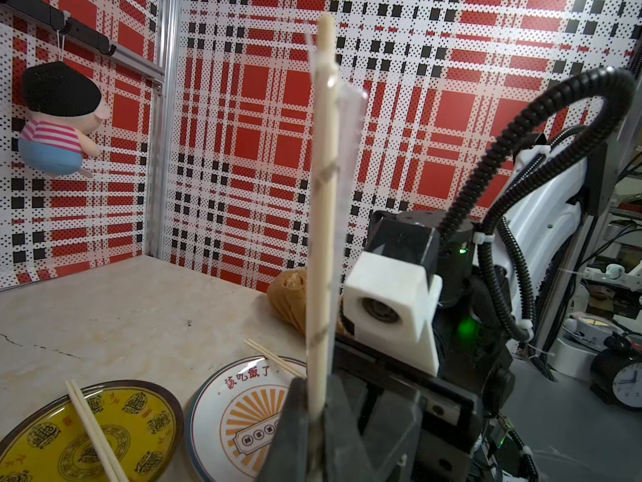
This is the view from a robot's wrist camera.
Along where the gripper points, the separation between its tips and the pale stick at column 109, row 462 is 68 millimetres.
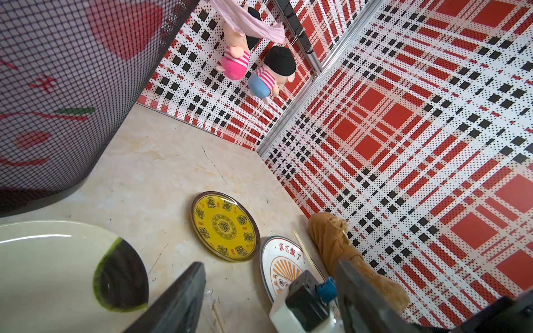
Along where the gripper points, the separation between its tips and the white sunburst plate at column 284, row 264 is 202 millimetres.
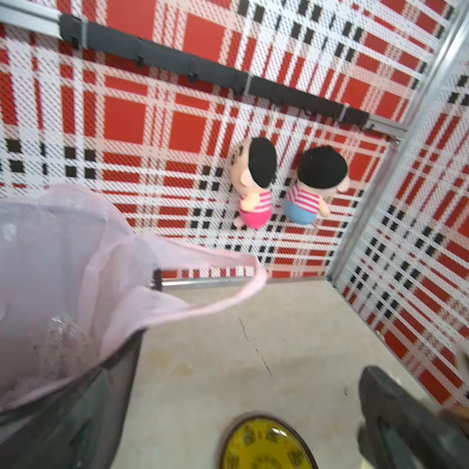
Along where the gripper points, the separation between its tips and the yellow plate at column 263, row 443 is 163 millimetres.
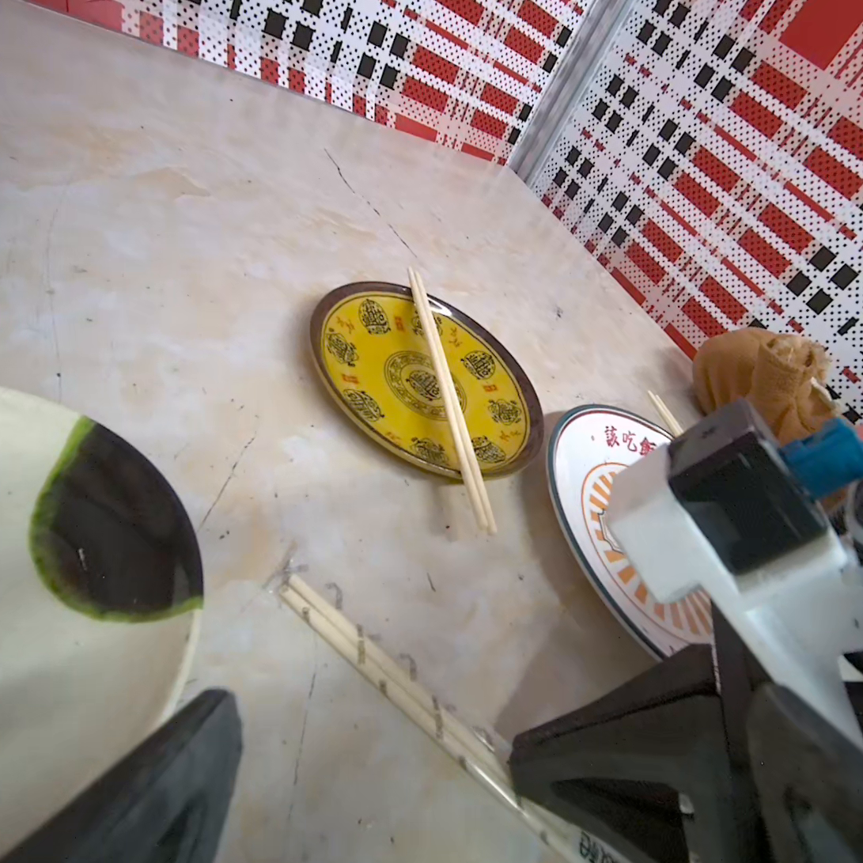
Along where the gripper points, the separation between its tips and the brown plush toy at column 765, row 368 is 354 millimetres.
